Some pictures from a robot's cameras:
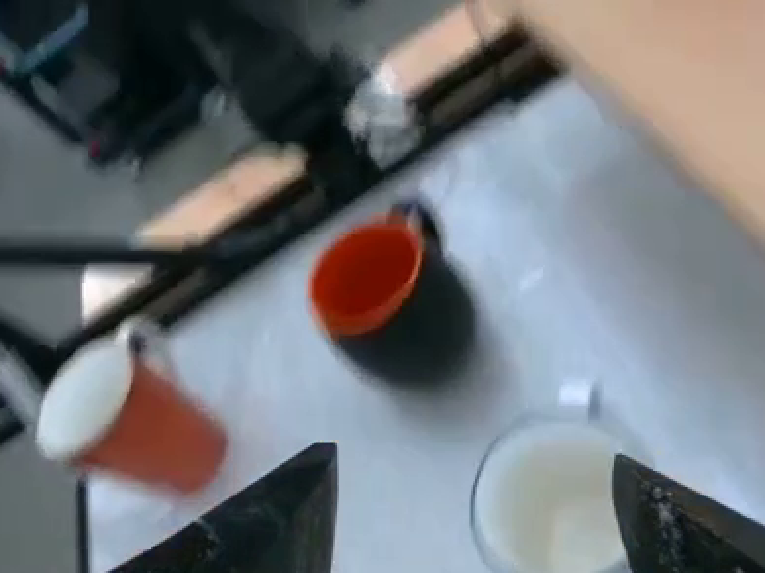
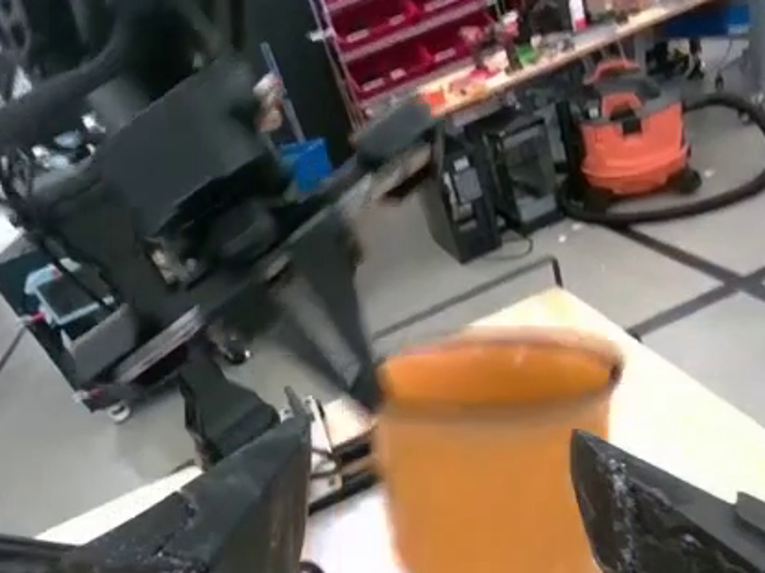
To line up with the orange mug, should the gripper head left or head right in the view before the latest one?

left

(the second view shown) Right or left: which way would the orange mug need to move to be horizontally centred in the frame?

left

